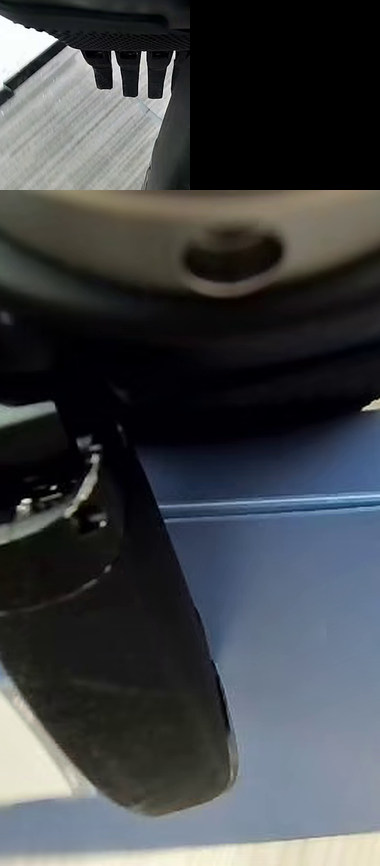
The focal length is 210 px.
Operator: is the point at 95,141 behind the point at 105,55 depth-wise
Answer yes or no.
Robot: yes
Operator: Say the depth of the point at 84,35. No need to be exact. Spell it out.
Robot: seventy-five millimetres
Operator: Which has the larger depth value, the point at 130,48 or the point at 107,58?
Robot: the point at 107,58
